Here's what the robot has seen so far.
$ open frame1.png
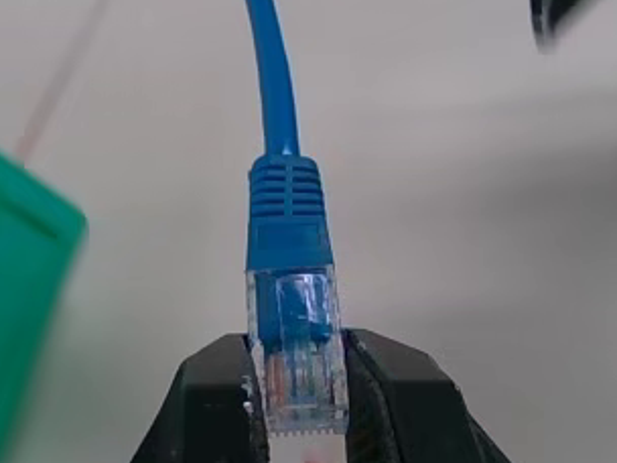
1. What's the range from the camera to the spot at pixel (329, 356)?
0.091 metres.
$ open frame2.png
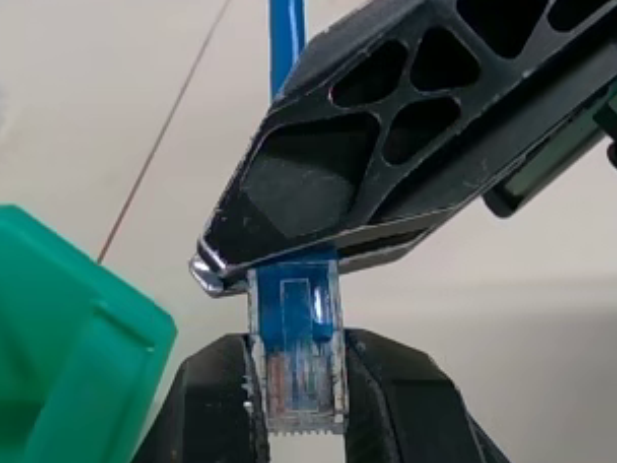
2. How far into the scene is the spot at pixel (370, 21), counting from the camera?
0.101 metres.
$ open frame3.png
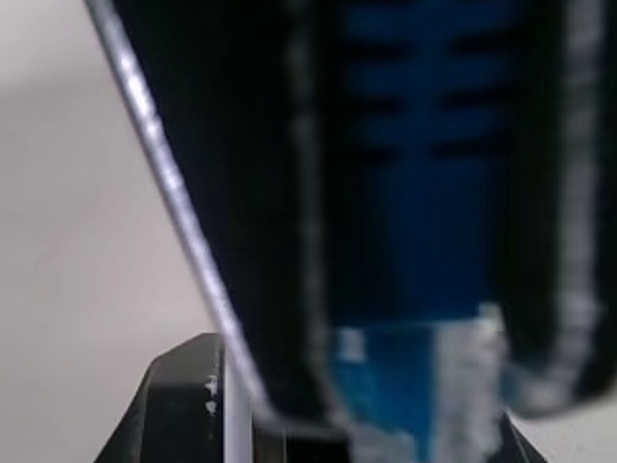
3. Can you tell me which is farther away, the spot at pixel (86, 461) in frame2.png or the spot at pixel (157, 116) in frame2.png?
The spot at pixel (157, 116) in frame2.png.
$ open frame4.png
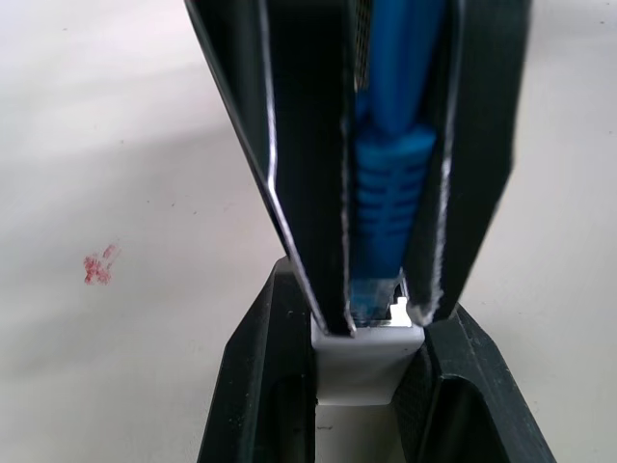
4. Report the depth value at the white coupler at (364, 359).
0.066 metres.
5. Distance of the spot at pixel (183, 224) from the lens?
0.127 metres.
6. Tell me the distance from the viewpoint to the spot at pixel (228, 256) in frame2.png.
0.095 metres.
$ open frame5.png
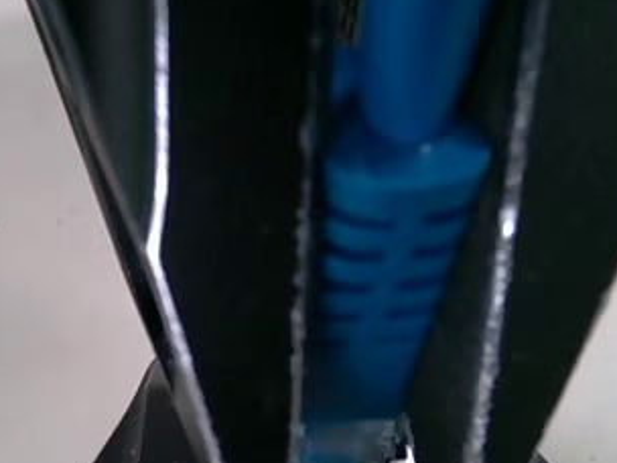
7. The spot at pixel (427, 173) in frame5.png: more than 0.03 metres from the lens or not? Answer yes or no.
Yes.
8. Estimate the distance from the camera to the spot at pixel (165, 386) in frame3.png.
0.075 metres.
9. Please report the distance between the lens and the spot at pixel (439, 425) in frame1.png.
0.072 metres.
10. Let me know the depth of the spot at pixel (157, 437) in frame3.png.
0.069 metres.
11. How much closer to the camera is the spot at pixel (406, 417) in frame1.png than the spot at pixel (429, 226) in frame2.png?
0.027 metres.
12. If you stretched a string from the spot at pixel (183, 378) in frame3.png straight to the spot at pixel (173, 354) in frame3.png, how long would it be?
0.005 metres.
